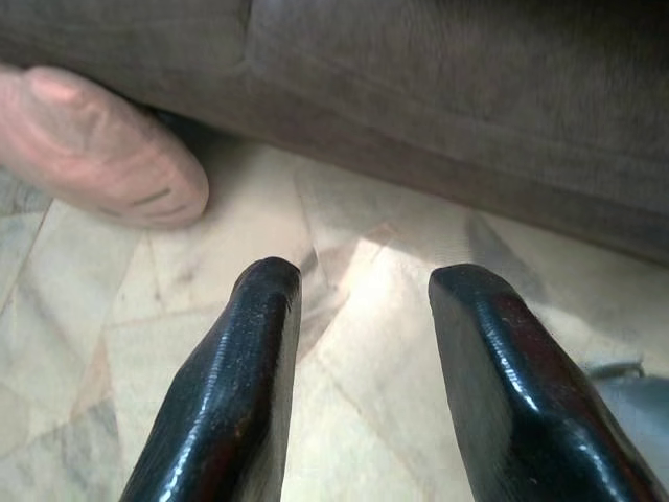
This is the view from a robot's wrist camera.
Operator: The surface at (460, 28) and the surface at (467, 154): which is further from the camera?
Robot: The surface at (467, 154).
Operator: The surface at (405, 470) and the surface at (306, 98): which is further from the camera?
Robot: The surface at (405, 470).
Operator: The surface at (376, 270) and the surface at (486, 371): which is further from the camera?
Robot: The surface at (376, 270).
Operator: Between the surface at (405, 470) and the surface at (460, 28), what's the distance?
Robot: 56.8cm.
Operator: How far is the surface at (269, 209) from me, looking through this camera?
Robot: 76.3cm.
Operator: What is the Euclidean distance between the surface at (486, 371) and the surface at (467, 154)?
Robot: 25.0cm.
Operator: How far is the surface at (376, 270) to the surface at (306, 98)?
Robot: 38.9cm.
